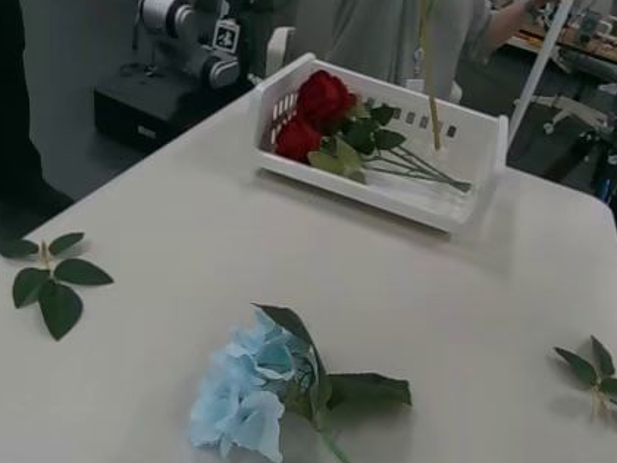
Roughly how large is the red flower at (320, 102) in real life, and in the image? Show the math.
Real size ~ 8.3 cm
Endpoints: (305, 118), (341, 82)
Apparent size = sqrt((341 - 305)**2 + (118 - 82)**2) = 51 px
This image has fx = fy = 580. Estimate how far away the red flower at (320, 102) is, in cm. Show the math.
Depth = focal length * real size / apparent size = 580 * 8.3 / 51 = 94.4 cm
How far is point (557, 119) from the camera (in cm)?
371.8
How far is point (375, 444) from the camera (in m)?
0.515
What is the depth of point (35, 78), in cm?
272.7
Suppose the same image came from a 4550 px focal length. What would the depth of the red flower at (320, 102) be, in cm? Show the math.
Depth = focal length * real size / apparent size = 4550 * 8.3 / 51 = 740.5 cm
